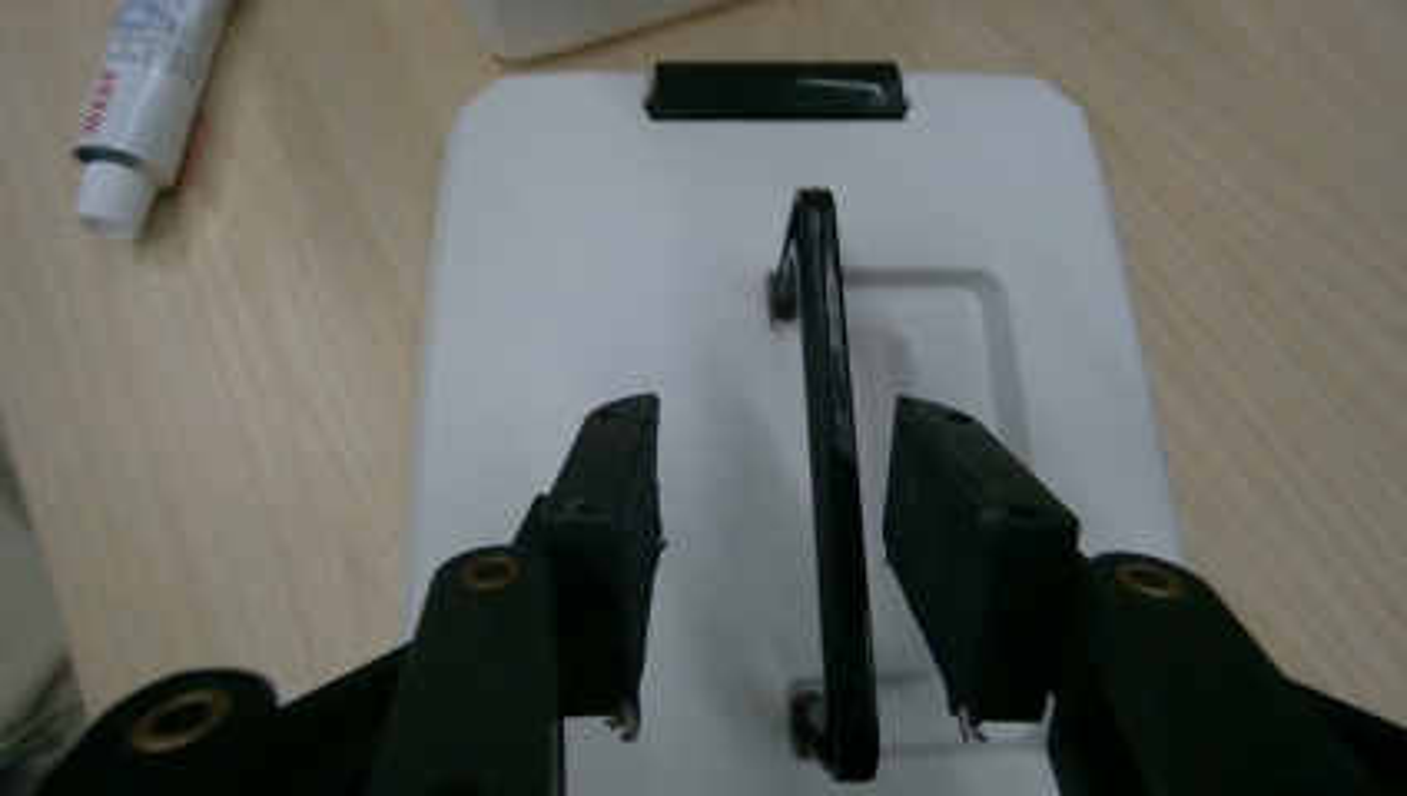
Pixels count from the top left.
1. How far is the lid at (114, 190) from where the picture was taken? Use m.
Looks like 0.191 meters.
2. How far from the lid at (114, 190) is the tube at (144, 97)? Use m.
Best guess: 0.028 meters.
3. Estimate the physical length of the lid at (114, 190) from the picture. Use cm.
It's about 2.0 centimeters long.
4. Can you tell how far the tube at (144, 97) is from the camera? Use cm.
Roughly 19.7 centimeters from the viewpoint.
